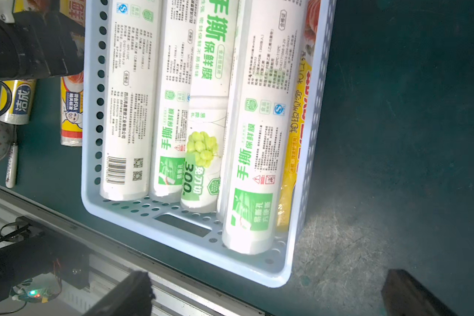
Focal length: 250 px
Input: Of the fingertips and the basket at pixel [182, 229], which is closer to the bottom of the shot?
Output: The fingertips.
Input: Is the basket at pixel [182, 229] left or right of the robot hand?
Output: Left.
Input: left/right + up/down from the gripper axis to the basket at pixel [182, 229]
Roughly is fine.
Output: Left by 0.08 meters / down by 0.09 meters.
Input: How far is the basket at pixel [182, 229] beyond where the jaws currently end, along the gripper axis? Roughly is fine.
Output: Approx. 0.13 meters.
